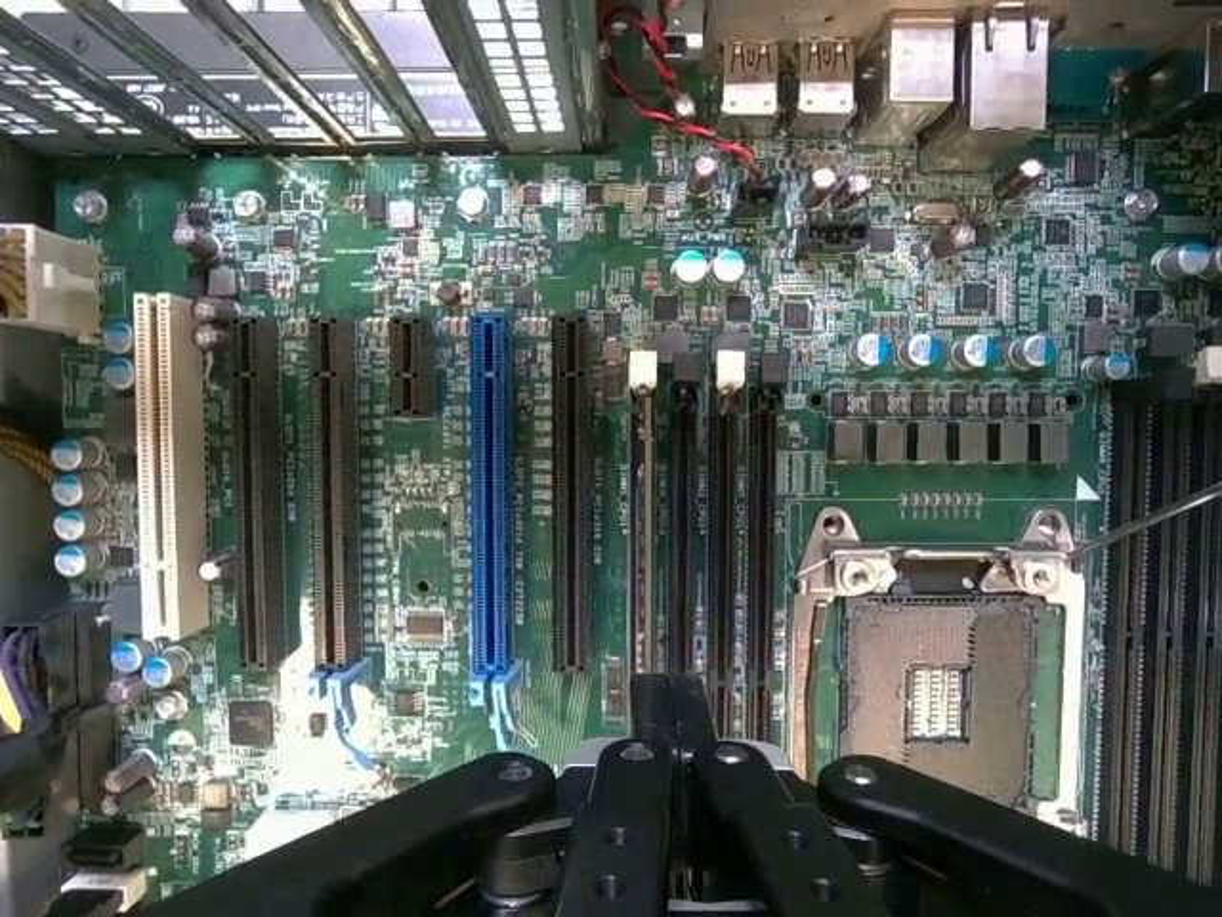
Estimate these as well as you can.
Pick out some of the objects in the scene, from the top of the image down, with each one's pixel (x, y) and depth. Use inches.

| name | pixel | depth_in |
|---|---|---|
| silver capacitor | [703, 170] | 7.1 |
| silver capacitor | [820, 184] | 7.1 |
| silver capacitor | [1182, 260] | 7.2 |
| white plastic connector | [54, 279] | 6.9 |
| green motherboard | [886, 342] | 7.4 |
| black expansion slot | [411, 352] | 7.4 |
| silver capacitor | [1028, 352] | 7.3 |
| white expansion slot | [168, 363] | 7.1 |
| white plastic connector | [730, 363] | 6.9 |
| white plastic connector | [642, 365] | 7.0 |
| black expansion slot | [333, 379] | 7.4 |
| black expansion slot | [571, 390] | 7.5 |
| black memory slot | [724, 415] | 7.5 |
| black memory slot | [762, 430] | 7.5 |
| blue expansion slot | [491, 440] | 7.5 |
| black memory slot | [682, 484] | 7.6 |
| black expansion slot | [258, 495] | 7.5 |
| black expansion slot | [1161, 736] | 7.6 |
| silver capacitor | [136, 767] | 7.7 |
| white plastic connector | [132, 885] | 7.8 |

